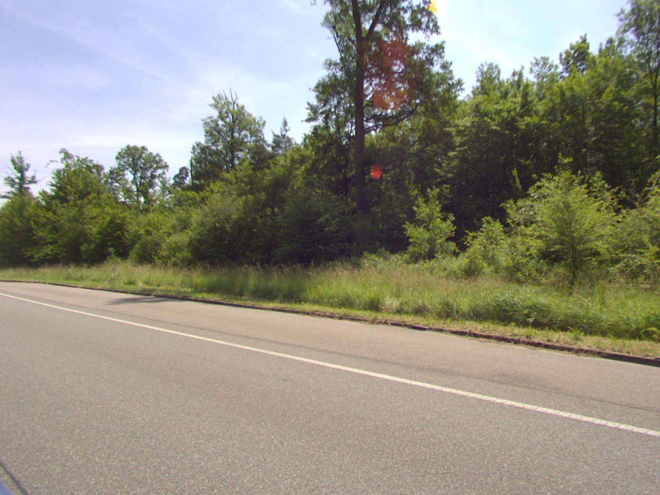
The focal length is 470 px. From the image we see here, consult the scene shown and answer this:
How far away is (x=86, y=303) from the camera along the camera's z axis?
1673 cm

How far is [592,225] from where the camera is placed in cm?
1332

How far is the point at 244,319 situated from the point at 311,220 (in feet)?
41.2

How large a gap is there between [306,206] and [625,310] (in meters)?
16.5

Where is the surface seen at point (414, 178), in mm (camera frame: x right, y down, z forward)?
(5728, -4468, 31070)

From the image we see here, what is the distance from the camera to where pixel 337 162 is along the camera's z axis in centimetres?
3504

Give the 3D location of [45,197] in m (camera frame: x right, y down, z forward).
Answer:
(-29.36, -5.01, 50.43)

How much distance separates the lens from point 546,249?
16.8 m

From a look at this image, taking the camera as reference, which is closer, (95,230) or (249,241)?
(249,241)

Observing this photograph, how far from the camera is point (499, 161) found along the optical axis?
27.9 meters

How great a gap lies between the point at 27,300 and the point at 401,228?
16.6 metres

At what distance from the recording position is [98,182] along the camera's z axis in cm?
5034

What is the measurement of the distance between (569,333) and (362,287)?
8.21 meters

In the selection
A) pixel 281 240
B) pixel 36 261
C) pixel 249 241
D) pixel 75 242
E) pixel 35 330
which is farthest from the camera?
pixel 36 261

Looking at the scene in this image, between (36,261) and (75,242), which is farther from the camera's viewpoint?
(36,261)

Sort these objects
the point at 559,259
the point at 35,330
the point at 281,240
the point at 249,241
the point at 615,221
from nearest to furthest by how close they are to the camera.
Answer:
the point at 35,330 → the point at 615,221 → the point at 559,259 → the point at 281,240 → the point at 249,241

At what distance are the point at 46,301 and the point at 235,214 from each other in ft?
38.0

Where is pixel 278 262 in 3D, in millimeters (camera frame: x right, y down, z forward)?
(-2551, 761, 23672)

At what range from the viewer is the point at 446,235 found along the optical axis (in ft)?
72.2

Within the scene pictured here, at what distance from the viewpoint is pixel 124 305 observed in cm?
1537

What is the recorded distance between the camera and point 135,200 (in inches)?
1925

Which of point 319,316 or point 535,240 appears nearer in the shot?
point 319,316

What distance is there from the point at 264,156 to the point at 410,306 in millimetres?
38164
